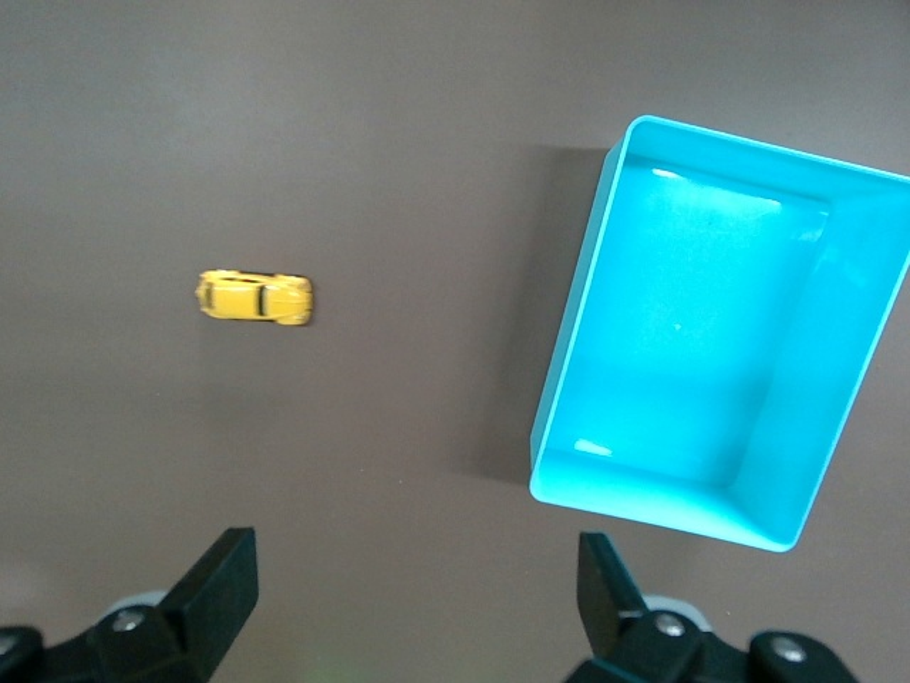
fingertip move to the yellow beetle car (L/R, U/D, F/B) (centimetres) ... left: 19.1; up: 6.4; forward: 34.6
